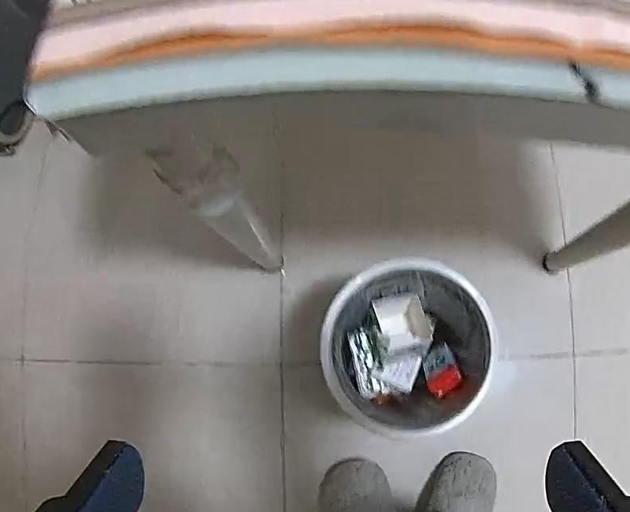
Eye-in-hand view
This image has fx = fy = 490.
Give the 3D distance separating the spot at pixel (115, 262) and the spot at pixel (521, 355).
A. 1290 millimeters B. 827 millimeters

B. 827 millimeters

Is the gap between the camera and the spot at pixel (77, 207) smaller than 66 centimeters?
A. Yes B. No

B. No

